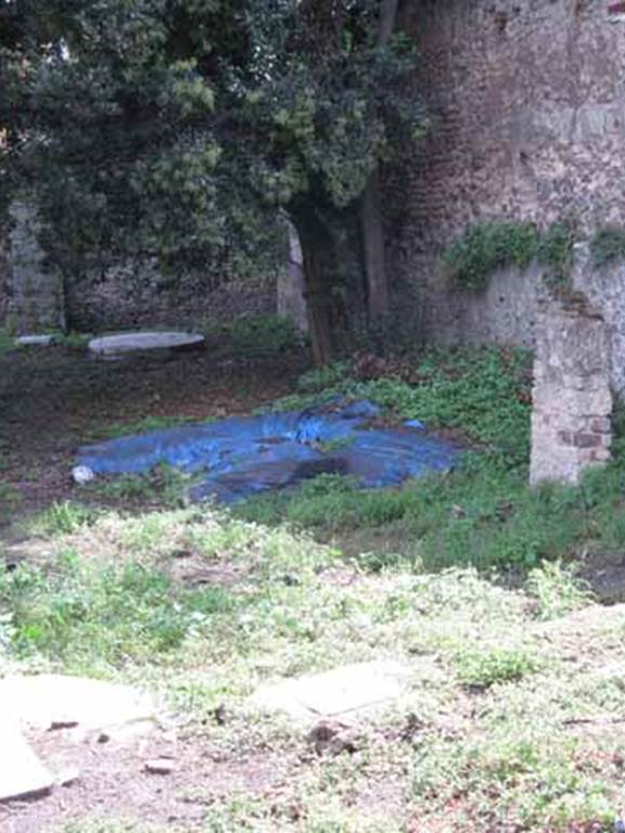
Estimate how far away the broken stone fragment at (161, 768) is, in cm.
395.1
